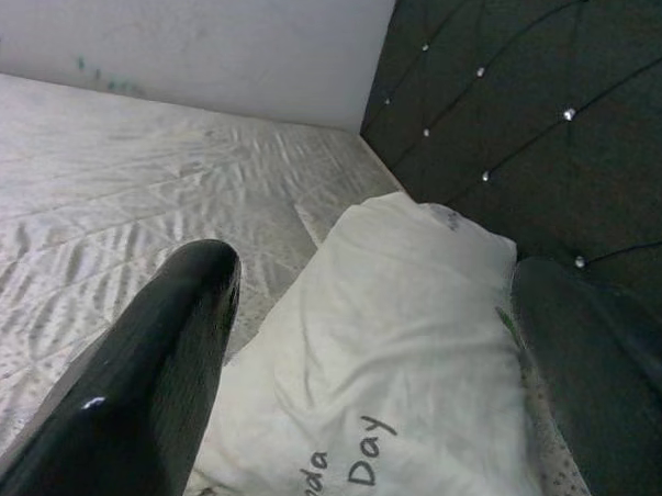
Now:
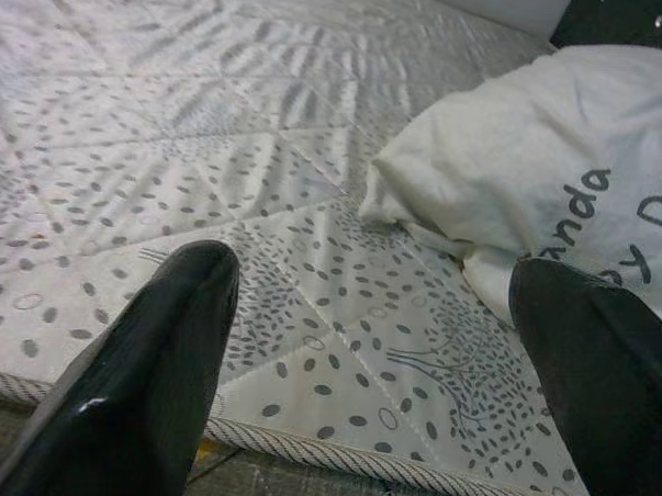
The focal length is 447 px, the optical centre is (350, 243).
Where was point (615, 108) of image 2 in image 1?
[329, 388]
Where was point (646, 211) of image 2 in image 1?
[354, 475]
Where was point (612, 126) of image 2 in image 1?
[326, 410]
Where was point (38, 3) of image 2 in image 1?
out of view
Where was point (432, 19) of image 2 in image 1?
[248, 151]
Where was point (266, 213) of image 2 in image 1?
out of view
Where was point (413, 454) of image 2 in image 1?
out of view
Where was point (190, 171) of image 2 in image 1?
out of view
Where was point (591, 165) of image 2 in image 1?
[314, 448]
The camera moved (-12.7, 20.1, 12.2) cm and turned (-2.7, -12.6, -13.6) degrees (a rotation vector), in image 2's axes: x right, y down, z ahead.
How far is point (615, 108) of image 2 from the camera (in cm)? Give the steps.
In image 1: (329, 388)
Lens distortion: small
With the camera's turn undone = (329, 388) rotated by (2.7, 12.6, 13.6) degrees = (396, 369)
Shift in y = 369 - 108 = 261 px
Pixels from centre = 369 - 243 = 126 px
Depth = (focal length × move down - pixels from centre × move ahead) / shift = (447 × 20.1 - 126 × 12.2) / 261 = (8984.7 - 1537.2) / 261 = 7447.5 / 261 = 28.5 cm
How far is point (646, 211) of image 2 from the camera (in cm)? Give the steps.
In image 1: (354, 475)
Lens distortion: small
With the camera's turn undone = (354, 475) rotated by (2.7, 12.6, 13.6) degrees = (399, 458)
Shift in x = 399 - 646 = -247 px
Pixels from centre = 399 - 350 = 49 px
Depth = (focal length × move right - pixels from centre × move ahead) / shift = (447 × (-12.7) - 49 × 12.2) / (-247) = (-5676.9 - 597.8) / (-247) = -6274.7 / (-247) = 25.4 cm
